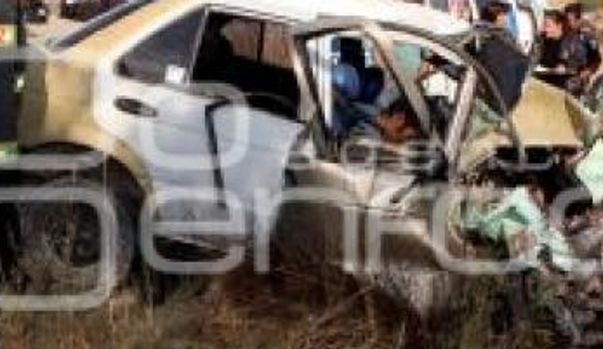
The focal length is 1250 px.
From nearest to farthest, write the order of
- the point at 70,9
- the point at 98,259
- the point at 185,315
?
the point at 185,315, the point at 98,259, the point at 70,9

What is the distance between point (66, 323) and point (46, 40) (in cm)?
237

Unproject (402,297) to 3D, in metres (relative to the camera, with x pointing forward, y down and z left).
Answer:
(4.67, 0.46, -0.38)

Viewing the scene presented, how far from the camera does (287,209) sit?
16.5 feet

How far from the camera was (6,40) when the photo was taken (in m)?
4.48

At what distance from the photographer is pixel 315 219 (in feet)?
16.4

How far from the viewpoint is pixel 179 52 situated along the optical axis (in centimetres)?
544

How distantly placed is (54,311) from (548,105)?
10.2 feet

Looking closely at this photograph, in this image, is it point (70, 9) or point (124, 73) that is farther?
point (70, 9)

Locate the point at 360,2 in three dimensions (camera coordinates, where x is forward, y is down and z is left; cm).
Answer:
(588, -81, -28)

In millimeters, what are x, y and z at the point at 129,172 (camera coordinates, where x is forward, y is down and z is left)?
(5335, -7, 734)

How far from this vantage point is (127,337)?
3.59 m

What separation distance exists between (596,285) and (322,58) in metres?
1.55

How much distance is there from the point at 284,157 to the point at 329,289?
681mm

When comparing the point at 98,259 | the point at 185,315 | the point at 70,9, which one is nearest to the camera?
the point at 185,315

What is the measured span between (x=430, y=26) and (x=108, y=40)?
1.46 metres

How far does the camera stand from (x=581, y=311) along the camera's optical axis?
4.81 m

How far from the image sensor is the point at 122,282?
5.03 metres

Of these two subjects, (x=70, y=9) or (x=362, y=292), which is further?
(x=70, y=9)

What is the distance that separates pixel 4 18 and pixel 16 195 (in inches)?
26.5

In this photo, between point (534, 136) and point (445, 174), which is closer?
point (445, 174)

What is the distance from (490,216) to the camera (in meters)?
4.87

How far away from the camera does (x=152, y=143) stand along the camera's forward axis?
17.4 feet
